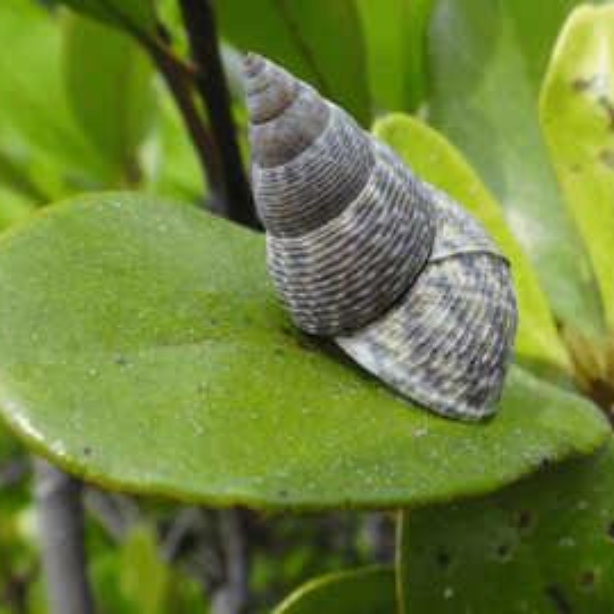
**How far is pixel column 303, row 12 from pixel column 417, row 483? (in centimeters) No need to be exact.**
4 cm

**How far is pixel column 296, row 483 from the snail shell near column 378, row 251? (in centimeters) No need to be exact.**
2 cm

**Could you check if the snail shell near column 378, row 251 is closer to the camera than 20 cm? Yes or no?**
yes

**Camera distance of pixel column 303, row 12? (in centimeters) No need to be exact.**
8 cm

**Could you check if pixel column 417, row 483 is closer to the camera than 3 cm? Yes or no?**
no

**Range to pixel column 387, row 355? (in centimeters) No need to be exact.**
7 cm

